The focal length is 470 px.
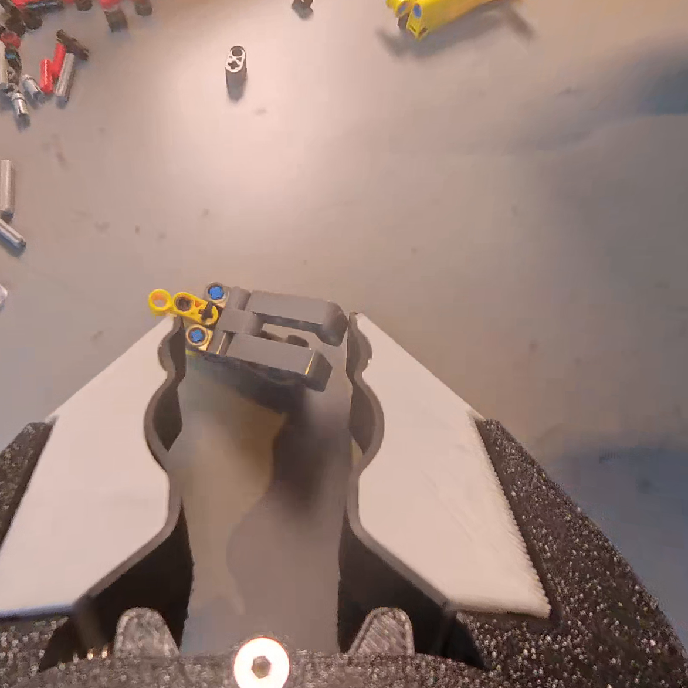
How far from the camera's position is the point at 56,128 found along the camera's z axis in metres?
0.18

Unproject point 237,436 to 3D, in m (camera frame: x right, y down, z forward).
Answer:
(-0.038, 0.032, 0.153)

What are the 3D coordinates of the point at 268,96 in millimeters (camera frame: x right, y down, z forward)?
(-36, -106, 207)

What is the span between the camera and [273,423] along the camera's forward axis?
157 mm

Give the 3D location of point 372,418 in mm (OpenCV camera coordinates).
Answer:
(4, 16, 102)

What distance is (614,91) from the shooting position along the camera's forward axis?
0.23m

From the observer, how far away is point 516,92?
227 mm

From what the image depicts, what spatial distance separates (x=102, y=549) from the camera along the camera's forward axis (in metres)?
0.06

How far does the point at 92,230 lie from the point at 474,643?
0.18m

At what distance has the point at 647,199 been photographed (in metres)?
0.21

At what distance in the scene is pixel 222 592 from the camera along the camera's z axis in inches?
5.31

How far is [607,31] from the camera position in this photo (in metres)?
0.25

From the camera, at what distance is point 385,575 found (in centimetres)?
7.0

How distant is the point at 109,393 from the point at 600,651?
9.1 cm
